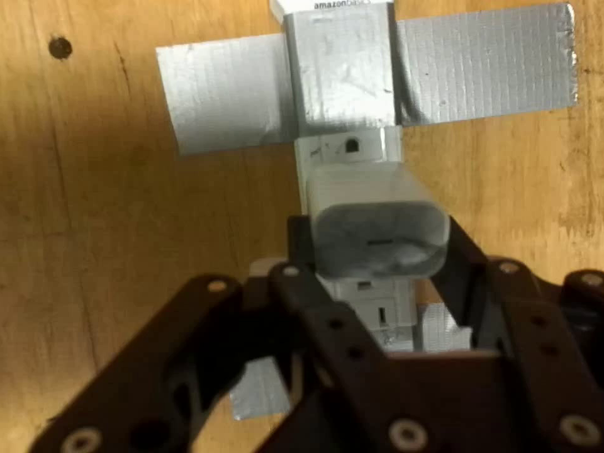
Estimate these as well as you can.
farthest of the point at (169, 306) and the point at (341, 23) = The point at (341, 23).
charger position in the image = (379, 218)
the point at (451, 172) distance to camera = 22.5 centimeters.
